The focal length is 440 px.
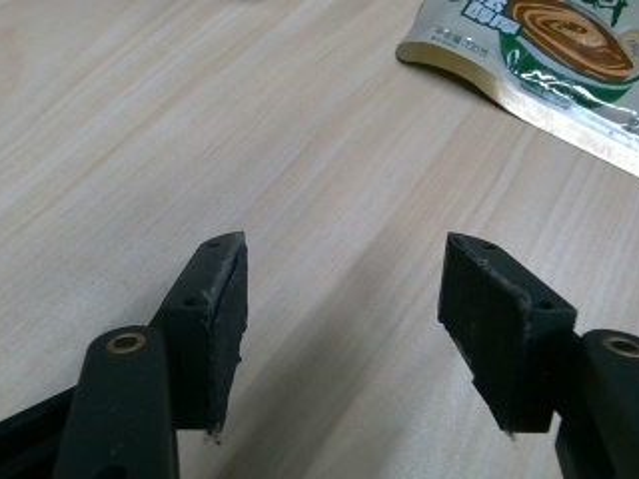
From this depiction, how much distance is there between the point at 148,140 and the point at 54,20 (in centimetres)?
6.3

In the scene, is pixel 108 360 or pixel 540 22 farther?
pixel 540 22

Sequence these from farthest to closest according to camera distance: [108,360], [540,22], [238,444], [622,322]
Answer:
[540,22] → [622,322] → [238,444] → [108,360]

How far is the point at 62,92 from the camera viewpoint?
0.14 m

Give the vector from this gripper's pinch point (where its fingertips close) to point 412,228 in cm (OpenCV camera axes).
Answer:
(2.5, -1.1, 3.5)

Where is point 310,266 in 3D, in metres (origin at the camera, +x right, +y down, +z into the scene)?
(-0.003, 0.008, 0.137)

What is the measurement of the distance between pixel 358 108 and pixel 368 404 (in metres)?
0.10

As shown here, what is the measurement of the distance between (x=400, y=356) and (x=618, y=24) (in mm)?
184

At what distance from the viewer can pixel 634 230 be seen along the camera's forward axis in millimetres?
164

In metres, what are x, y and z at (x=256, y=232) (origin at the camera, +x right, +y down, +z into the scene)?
(-0.020, -0.002, 0.138)

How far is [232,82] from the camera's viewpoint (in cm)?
15.9

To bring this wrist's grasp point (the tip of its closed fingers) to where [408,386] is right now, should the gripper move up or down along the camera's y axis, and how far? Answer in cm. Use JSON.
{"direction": "down", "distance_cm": 3.6}

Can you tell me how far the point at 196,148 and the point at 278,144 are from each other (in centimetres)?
2.8

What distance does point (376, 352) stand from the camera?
13.0 cm

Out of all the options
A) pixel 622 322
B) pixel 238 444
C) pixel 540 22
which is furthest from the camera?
pixel 540 22

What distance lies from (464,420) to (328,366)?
4.3cm

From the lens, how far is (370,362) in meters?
0.13

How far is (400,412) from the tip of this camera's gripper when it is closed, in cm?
4.6

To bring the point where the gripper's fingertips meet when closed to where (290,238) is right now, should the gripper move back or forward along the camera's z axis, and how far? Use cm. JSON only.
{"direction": "forward", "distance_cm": 2.5}

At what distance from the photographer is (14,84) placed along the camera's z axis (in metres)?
0.14

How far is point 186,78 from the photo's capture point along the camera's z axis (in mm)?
156

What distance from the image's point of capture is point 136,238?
0.428 feet

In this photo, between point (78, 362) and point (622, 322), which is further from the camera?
point (622, 322)

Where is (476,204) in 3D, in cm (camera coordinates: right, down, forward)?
(5.6, -1.3, 15.7)

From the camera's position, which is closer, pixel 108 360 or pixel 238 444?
pixel 108 360

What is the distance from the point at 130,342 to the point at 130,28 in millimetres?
141

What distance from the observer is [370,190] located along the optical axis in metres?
0.15
